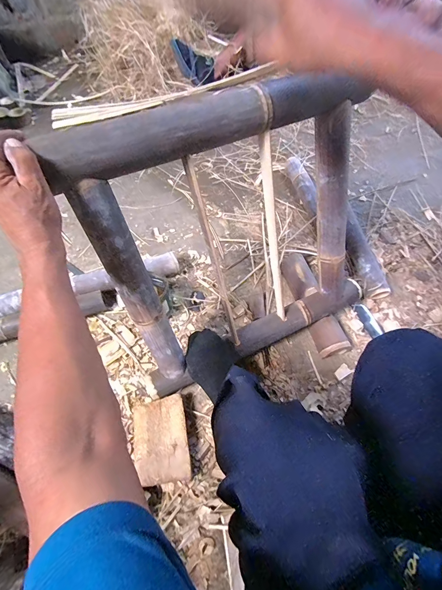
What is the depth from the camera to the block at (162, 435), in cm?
63.1
